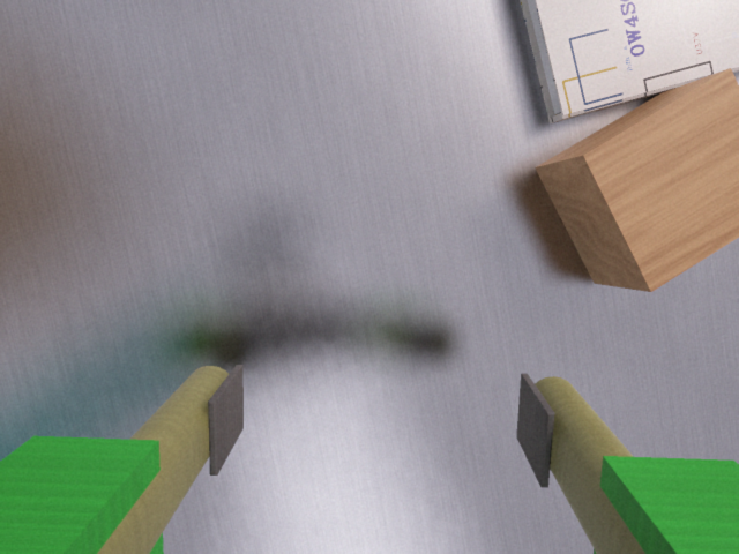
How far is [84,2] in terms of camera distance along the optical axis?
17.5 cm

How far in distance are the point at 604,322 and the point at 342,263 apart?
0.094m

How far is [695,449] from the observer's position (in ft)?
0.716

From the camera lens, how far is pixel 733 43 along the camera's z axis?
0.198 m

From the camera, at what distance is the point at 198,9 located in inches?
7.11

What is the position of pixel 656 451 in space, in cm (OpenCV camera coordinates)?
(10.3, 6.3, 21.6)

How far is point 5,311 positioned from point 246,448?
0.273 feet

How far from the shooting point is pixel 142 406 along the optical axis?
18.6cm

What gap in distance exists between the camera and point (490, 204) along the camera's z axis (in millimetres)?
199

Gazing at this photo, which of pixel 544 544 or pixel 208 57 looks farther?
pixel 544 544

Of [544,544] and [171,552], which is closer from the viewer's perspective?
[171,552]

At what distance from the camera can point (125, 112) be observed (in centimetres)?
17.9

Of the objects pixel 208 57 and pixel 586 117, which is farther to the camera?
pixel 586 117

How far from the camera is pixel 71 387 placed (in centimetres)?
18.2

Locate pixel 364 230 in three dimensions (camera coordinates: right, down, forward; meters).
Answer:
(-0.002, -0.015, 0.193)

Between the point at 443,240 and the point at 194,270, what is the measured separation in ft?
0.264

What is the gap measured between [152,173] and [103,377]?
0.211 feet
